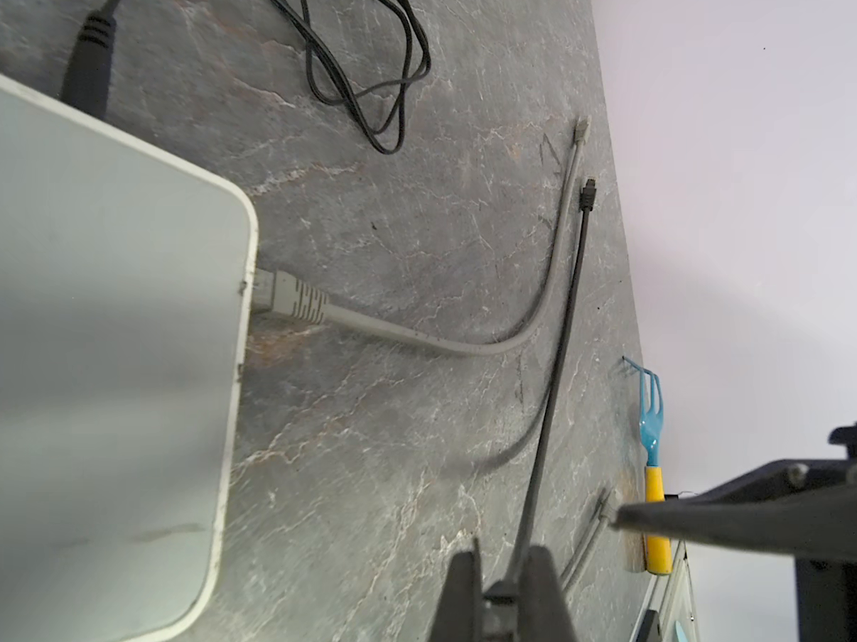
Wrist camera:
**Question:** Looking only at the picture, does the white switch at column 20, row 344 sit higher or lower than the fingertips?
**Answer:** higher

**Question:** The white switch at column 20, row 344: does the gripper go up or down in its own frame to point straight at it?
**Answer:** up

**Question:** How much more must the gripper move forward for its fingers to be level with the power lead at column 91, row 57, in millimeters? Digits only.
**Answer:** 63

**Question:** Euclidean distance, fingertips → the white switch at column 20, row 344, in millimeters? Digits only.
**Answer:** 98

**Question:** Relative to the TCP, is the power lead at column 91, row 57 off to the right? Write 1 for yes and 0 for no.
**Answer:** 0

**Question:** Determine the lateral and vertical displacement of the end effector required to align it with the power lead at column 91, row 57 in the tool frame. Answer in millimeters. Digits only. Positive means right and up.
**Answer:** [-91, 86]

